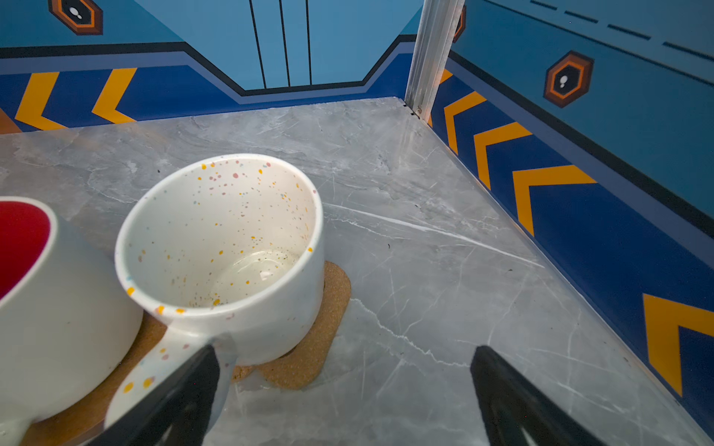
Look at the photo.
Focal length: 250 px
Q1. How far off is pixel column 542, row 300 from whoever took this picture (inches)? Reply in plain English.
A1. The picture puts pixel column 542, row 300 at a depth of 8.4 inches.

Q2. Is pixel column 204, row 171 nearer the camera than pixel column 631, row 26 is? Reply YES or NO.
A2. YES

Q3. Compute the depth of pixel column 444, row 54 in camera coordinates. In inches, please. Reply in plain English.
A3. The depth at pixel column 444, row 54 is 15.8 inches.

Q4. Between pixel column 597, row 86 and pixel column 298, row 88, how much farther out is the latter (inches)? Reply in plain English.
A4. The camera's distance to pixel column 298, row 88 is greater than its distance to pixel column 597, row 86 by 7.1 inches.

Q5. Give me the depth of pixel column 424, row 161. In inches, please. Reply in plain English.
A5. Along the camera's viewing axis, pixel column 424, row 161 is 12.8 inches out.

